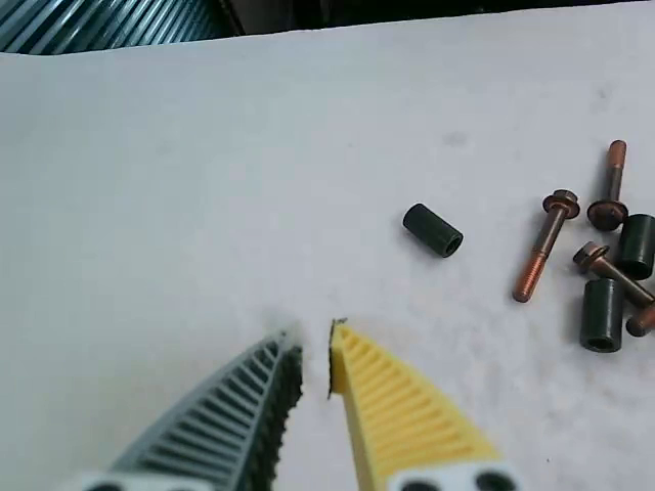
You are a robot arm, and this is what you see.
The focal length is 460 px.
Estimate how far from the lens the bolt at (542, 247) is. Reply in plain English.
The bolt at (542, 247) appears at a camera distance of 269 millimetres.

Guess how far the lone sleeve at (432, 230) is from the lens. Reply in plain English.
Relative to the camera, the lone sleeve at (432, 230) sits at a depth of 281 millimetres.

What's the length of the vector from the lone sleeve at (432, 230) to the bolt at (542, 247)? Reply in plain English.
The distance from the lone sleeve at (432, 230) to the bolt at (542, 247) is 63 millimetres.

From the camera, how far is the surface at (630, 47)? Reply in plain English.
The surface at (630, 47) sits 378 millimetres from the camera.

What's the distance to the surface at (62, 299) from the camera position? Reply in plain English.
In this image, the depth of the surface at (62, 299) is roughly 316 millimetres.

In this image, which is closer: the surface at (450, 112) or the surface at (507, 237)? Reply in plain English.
In this photo, of the surface at (450, 112) and the surface at (507, 237), the one closer to the camera is the surface at (507, 237).

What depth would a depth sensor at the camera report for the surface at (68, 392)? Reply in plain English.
The distance from the camera to the surface at (68, 392) comes out to 272 millimetres.

